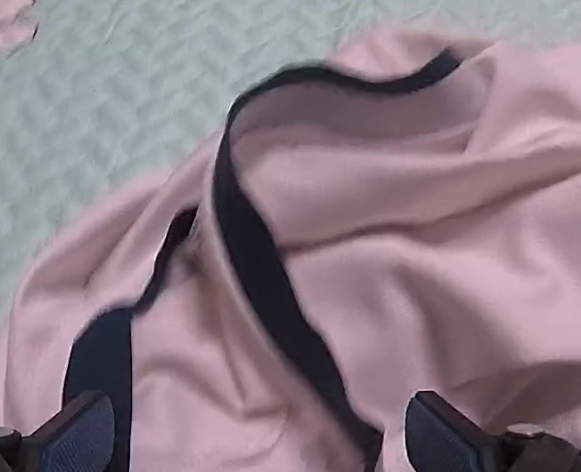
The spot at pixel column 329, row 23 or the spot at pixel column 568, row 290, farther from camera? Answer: the spot at pixel column 329, row 23
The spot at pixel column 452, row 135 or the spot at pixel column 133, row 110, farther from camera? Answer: the spot at pixel column 133, row 110
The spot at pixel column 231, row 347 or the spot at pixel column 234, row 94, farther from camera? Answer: the spot at pixel column 234, row 94
